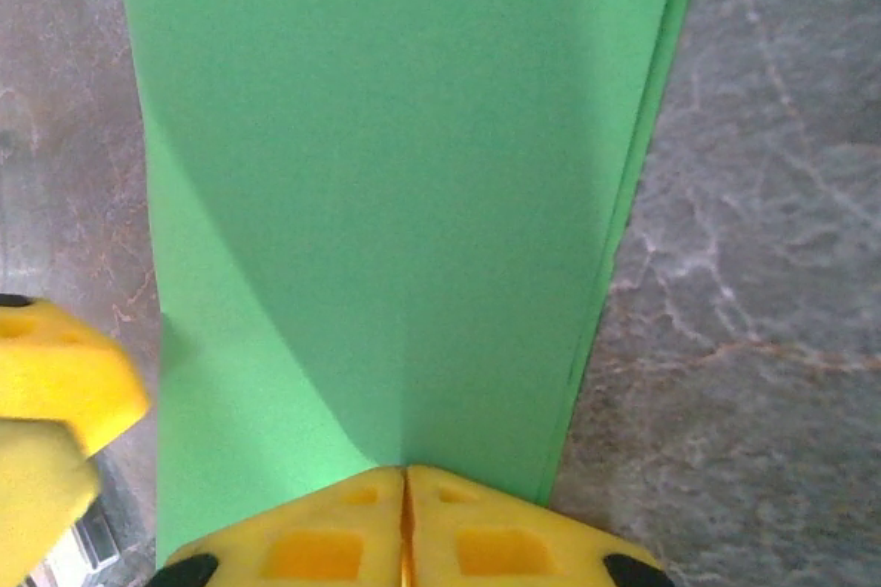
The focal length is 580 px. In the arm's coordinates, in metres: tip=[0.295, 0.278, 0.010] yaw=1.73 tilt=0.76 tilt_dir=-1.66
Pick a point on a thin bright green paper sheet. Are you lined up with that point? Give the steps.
Thin bright green paper sheet: pixel (398, 146)
Going straight down, the gripper lands at: (414, 493)
Gap right in the image: about -0.002 m
Gap up in the image: about 0.055 m
Image right, in the arm's axes = (cos(yaw), sin(yaw)) = (cos(1.73), sin(1.73)) = (-0.159, 0.987)
Image up, in the arm's axes = (-sin(yaw), cos(yaw)) = (-0.987, -0.159)
Move = gap right * image right + gap up * image up = -0.002 * (-0.159, 0.987) + 0.055 * (-0.987, -0.159) = (-0.054, -0.011) m
Target = tip + move = (0.295, 0.278) + (-0.054, -0.011) = (0.241, 0.267) m
Length of the move = sqrt((-0.054)^2 + (-0.011)^2) = 0.055 m
Lined up (within 0.02 m)? 0.055 >= 0.02, so no
